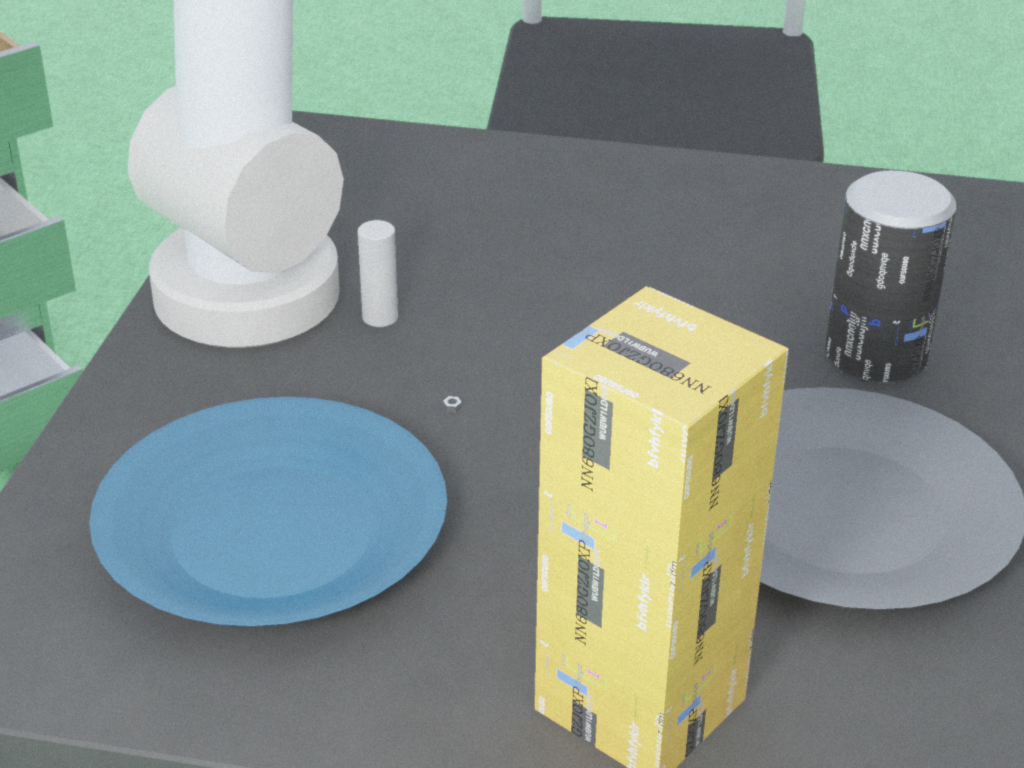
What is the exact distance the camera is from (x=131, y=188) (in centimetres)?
304.4

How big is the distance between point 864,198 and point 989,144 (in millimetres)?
2284

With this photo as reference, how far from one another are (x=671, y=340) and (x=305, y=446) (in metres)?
0.340

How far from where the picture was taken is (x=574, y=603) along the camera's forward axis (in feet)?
2.640

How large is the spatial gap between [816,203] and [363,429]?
17.24 inches

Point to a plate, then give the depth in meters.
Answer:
(268, 511), 0.984 meters

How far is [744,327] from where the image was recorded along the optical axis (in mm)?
1147

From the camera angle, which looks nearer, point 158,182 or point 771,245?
point 158,182

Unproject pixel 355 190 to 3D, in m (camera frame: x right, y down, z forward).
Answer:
(-0.117, -0.145, 1.291)

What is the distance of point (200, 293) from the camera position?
43.76 inches

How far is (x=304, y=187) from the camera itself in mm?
1091

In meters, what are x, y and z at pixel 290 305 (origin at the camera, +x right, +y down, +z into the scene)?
(-0.143, -0.051, 1.113)

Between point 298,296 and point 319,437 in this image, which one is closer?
point 319,437

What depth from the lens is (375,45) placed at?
138.84 inches

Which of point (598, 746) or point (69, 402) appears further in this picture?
point (69, 402)

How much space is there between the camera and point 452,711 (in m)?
0.866

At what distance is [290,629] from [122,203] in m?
2.207

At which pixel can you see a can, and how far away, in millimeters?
[889, 276], 1045 millimeters

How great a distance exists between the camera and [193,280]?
3.688 feet
